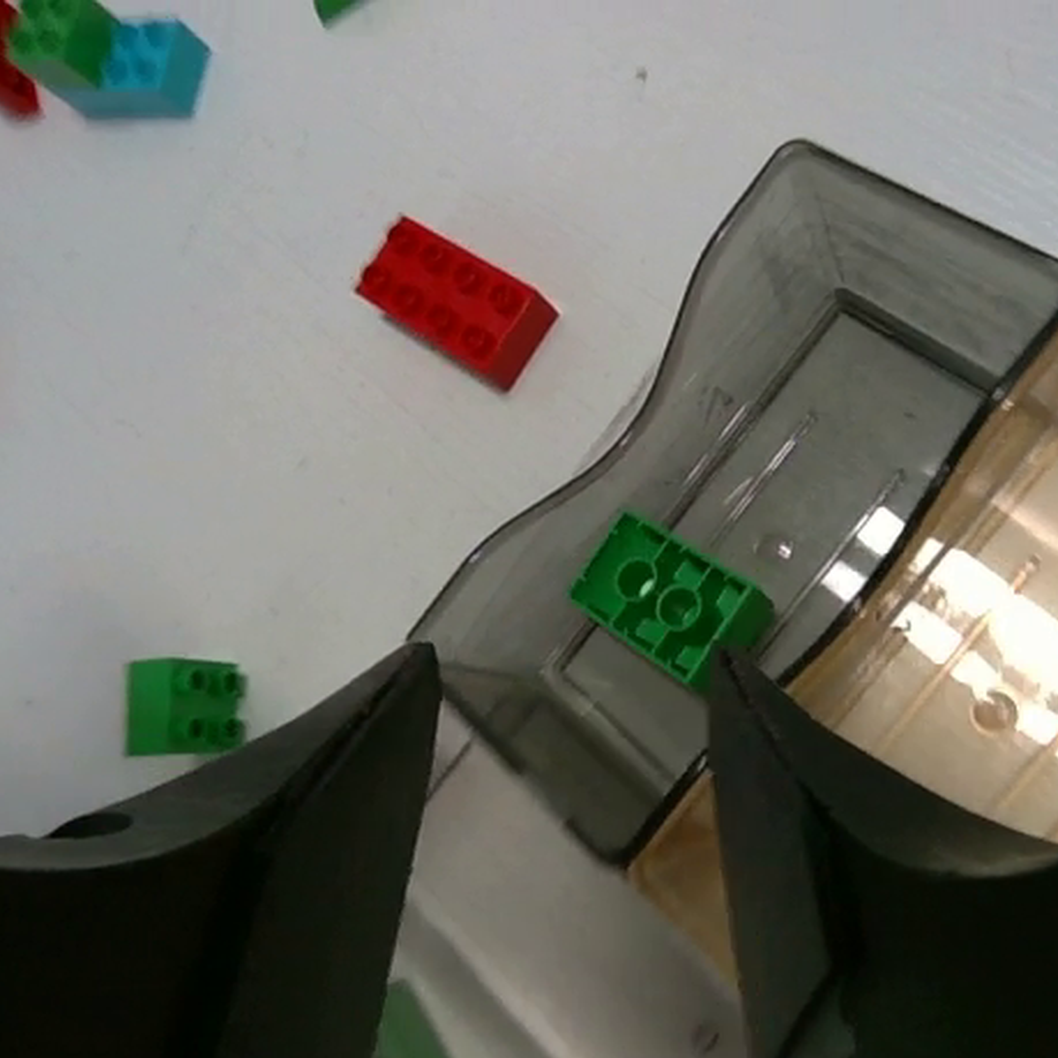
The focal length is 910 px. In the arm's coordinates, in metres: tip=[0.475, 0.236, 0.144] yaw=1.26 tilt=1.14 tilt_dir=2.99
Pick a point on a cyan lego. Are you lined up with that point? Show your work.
Cyan lego: pixel (155, 67)
Going straight down, the gripper lands at: (722, 713)
Gap right in the picture ≈ -0.225 m
Gap up in the picture ≈ 0.263 m
Picture right, in the arm's axes = (cos(yaw), sin(yaw)) = (cos(1.26), sin(1.26)) = (0.306, 0.952)
Picture up, in the arm's axes = (-sin(yaw), cos(yaw)) = (-0.952, 0.306)
Move = gap right * picture right + gap up * picture up = -0.225 * (0.306, 0.952) + 0.263 * (-0.952, 0.306) = (-0.319, -0.134) m
Goal = tip + move = (0.475, 0.236) + (-0.319, -0.134) = (0.156, 0.102) m
Length of the move = sqrt((-0.319)^2 + (-0.134)^2) = 0.346 m
Lined up (within 0.02 m)? 0.346 >= 0.02, so no
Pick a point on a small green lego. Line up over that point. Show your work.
Small green lego: pixel (58, 51)
Going straight down, the gripper lands at: (722, 713)
Gap right in the picture ≈ -0.253 m
Gap up in the picture ≈ 0.260 m
Picture right, in the arm's axes = (cos(yaw), sin(yaw)) = (cos(1.26), sin(1.26)) = (0.306, 0.952)
Picture up, in the arm's axes = (-sin(yaw), cos(yaw)) = (-0.952, 0.306)
Move = gap right * picture right + gap up * picture up = -0.253 * (0.306, 0.952) + 0.260 * (-0.952, 0.306) = (-0.325, -0.161) m
Goal = tip + move = (0.475, 0.236) + (-0.325, -0.161) = (0.150, 0.075) m
Length of the move = sqrt((-0.325)^2 + (-0.161)^2) = 0.363 m
Lined up to begin with (within 0.02 m)? 0.363 >= 0.02, so no
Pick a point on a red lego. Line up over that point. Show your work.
Red lego: pixel (487, 321)
Going straight down, the gripper lands at: (722, 713)
Gap right in the picture ≈ -0.068 m
Gap up in the picture ≈ 0.123 m
Picture right, in the arm's axes = (cos(yaw), sin(yaw)) = (cos(1.26), sin(1.26)) = (0.306, 0.952)
Picture up, in the arm's axes = (-sin(yaw), cos(yaw)) = (-0.952, 0.306)
Move = gap right * picture right + gap up * picture up = -0.068 * (0.306, 0.952) + 0.123 * (-0.952, 0.306) = (-0.138, -0.027) m
Goal = tip + move = (0.475, 0.236) + (-0.138, -0.027) = (0.337, 0.209) m
Length of the move = sqrt((-0.138)^2 + (-0.027)^2) = 0.141 m
Lined up to begin with (within 0.02 m)? 0.141 >= 0.02, so no
